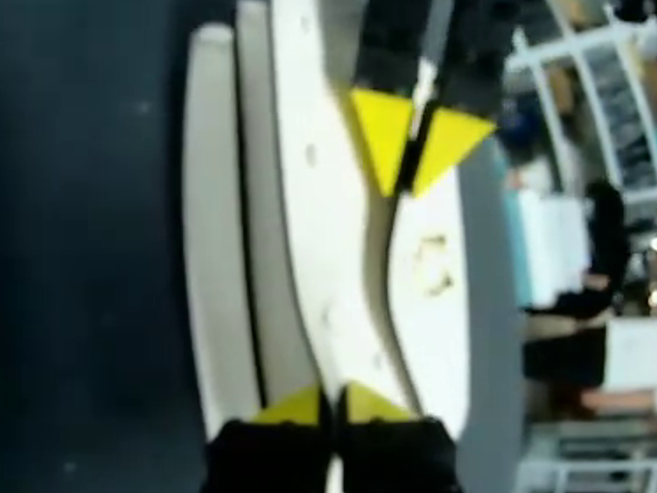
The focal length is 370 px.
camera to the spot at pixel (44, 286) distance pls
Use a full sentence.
From the lens, the spot at pixel (44, 286) is about 9.3 cm away.
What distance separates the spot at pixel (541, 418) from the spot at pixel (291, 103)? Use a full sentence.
The spot at pixel (291, 103) lies at a distance from the spot at pixel (541, 418) of about 374.3 cm.
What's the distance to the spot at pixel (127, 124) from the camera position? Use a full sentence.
In this image, the depth of the spot at pixel (127, 124) is roughly 12.1 cm.
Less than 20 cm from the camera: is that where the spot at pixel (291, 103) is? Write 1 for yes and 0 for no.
1
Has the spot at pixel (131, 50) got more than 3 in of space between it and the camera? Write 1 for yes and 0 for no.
1
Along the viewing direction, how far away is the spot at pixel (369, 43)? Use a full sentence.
The z-distance from the camera to the spot at pixel (369, 43) is 10.5 cm.
